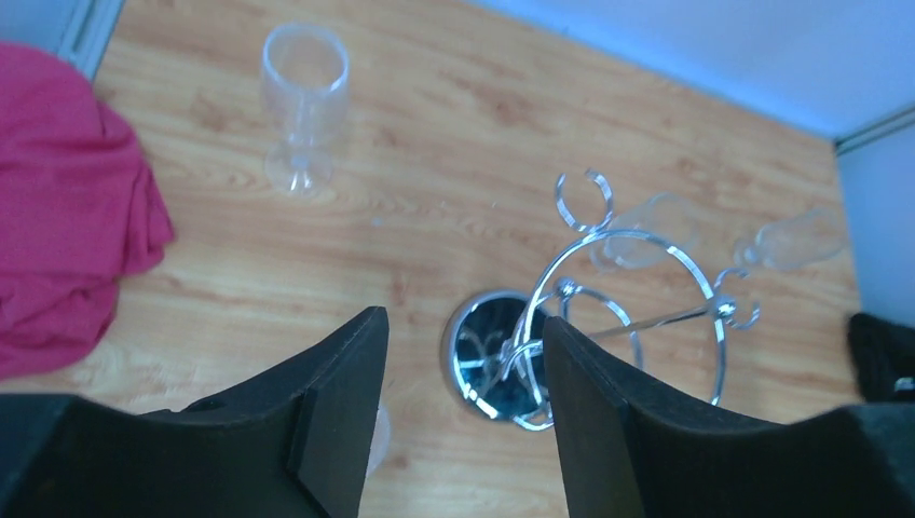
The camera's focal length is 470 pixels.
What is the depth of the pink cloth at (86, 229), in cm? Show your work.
Actual span ≈ 23.3 cm
Edges: (86, 81), (86, 353)
Span in the image = 353 − 81 = 272 px
Distance from the camera = focal length × actual span / span in the image = 470 × 23.3 / 272 = 40.3 cm
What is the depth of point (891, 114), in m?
0.82
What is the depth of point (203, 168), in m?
0.46
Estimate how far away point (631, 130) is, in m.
0.68
